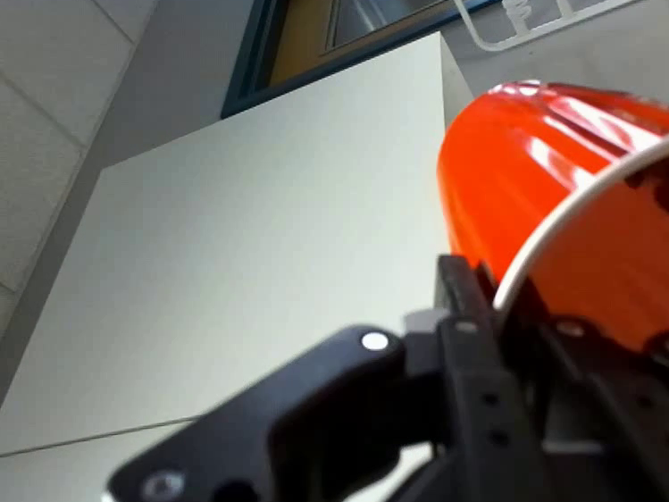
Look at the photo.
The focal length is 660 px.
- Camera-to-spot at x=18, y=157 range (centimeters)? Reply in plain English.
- The spot at x=18, y=157 sits about 160.6 centimetres away.
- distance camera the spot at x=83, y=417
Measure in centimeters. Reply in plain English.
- Close to 88.7 centimetres.
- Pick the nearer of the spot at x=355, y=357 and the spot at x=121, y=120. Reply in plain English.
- I'd say the spot at x=355, y=357.
